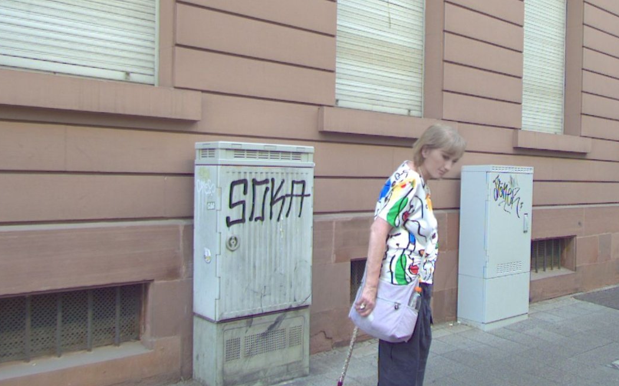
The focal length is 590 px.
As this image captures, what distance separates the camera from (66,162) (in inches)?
133

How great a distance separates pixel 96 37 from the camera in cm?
369

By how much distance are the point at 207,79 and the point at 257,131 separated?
0.51 m

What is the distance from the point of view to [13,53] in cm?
341

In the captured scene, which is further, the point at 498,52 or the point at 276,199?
the point at 498,52

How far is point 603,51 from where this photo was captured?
739 centimetres

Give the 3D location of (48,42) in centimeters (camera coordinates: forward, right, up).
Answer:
(355, -156, 87)

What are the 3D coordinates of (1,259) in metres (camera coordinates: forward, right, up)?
(3.15, -1.63, -0.34)

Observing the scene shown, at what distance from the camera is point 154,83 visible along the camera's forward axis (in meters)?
3.98

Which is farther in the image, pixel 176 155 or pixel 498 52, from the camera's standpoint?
pixel 498 52

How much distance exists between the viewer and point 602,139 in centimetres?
742

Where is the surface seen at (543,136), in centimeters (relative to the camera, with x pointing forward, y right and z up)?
(642, 259, 60)

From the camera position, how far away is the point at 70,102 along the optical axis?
3.33 metres

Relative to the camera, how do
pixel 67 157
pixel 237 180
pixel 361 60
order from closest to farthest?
pixel 67 157, pixel 237 180, pixel 361 60

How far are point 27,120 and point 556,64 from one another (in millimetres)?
6134

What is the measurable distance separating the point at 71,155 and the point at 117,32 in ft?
2.82

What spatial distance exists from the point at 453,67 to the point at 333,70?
151 cm

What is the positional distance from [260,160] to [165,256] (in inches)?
33.1

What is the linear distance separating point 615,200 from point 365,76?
4.54m

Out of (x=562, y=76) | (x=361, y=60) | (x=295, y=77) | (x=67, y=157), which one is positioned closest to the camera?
(x=67, y=157)

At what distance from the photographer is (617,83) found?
768 cm

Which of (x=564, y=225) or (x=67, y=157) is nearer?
(x=67, y=157)

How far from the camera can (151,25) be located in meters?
3.93
